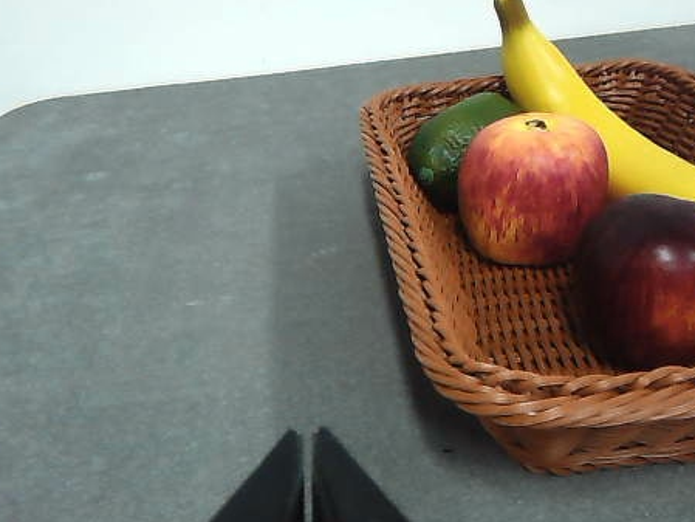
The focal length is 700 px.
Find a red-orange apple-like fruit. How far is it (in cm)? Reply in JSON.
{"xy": [533, 175], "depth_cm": 31.4}
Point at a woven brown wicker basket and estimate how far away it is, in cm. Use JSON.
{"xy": [494, 327], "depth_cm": 31.5}
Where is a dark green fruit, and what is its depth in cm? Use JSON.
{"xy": [440, 144], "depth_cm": 38.1}
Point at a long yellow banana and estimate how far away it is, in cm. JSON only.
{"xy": [542, 79], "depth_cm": 39.2}
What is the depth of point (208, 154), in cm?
55.1
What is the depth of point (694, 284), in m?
0.252
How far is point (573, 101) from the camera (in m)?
0.384
